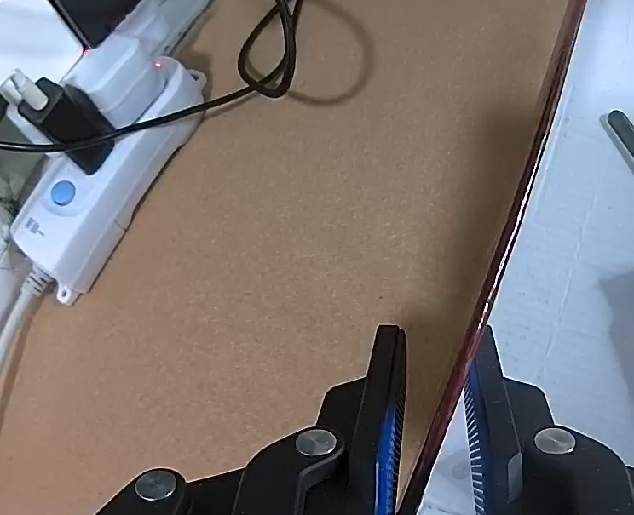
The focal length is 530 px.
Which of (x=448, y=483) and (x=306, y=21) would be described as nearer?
(x=448, y=483)

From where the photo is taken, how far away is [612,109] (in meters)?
0.21

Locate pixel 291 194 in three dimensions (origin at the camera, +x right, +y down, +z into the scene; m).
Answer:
(-0.012, -0.028, 0.235)

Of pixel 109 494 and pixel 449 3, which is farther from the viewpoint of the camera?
pixel 449 3

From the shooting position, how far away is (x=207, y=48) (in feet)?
0.94

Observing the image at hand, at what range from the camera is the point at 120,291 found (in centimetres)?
23.9

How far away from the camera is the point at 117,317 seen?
9.24 inches

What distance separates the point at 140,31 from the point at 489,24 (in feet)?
0.60

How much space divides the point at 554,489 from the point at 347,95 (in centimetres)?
21.4

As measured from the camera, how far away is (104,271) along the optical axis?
0.25 m

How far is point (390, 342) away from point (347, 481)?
34 millimetres

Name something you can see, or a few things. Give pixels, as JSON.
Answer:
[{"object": "box wall", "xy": [530, 184]}]

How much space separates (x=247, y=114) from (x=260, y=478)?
211 mm

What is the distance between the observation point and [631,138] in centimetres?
19.6

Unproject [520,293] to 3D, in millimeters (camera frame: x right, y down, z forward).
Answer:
(77, 15, 189)

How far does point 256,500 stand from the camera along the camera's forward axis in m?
0.07

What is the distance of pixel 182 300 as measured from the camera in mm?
228
